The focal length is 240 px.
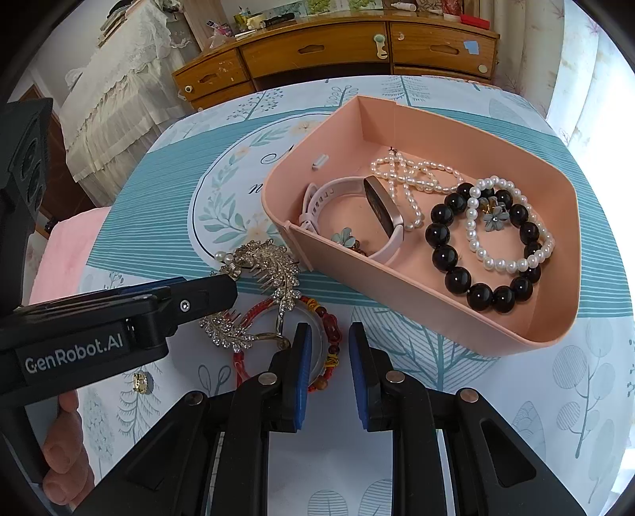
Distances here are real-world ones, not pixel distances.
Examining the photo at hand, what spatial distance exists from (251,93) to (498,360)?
3.350 ft

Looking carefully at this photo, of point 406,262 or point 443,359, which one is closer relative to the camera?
point 443,359

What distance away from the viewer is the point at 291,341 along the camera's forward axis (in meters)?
0.132

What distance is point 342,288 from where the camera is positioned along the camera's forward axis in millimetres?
142

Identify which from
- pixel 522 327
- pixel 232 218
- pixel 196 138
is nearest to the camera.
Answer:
pixel 522 327

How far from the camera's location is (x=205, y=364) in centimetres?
13.8

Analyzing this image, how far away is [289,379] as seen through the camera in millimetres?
78

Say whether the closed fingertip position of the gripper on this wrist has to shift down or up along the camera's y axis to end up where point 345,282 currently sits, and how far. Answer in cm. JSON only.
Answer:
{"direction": "up", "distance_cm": 3.2}

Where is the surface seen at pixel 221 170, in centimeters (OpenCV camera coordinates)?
(-11.1, -10.8, 22.1)

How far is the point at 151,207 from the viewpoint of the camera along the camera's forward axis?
0.229 meters

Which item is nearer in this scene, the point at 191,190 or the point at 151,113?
the point at 191,190

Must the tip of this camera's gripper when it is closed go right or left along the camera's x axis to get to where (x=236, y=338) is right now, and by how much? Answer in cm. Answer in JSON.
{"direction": "left", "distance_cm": 5.5}

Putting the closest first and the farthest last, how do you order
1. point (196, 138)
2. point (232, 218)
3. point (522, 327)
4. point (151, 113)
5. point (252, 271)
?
point (522, 327) → point (252, 271) → point (232, 218) → point (196, 138) → point (151, 113)

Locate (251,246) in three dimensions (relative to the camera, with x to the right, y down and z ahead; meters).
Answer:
(-0.051, -0.018, 0.156)

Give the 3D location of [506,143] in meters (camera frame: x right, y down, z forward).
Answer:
(0.118, -0.086, 0.112)

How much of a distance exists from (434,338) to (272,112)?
30.7cm

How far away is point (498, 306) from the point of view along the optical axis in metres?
0.107

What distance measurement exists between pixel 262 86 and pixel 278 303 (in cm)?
91.6

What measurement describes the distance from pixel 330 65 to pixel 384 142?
0.693m

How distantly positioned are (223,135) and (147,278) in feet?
0.664

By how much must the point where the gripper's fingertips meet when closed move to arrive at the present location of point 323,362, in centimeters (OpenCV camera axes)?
(-0.4, 1.1, -0.5)

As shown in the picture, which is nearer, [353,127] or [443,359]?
[443,359]

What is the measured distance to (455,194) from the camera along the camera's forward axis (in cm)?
13.6

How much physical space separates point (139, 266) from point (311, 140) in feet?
0.664

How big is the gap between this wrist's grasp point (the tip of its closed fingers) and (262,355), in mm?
41

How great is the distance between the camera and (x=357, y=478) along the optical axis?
95 millimetres

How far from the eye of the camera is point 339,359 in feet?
0.410
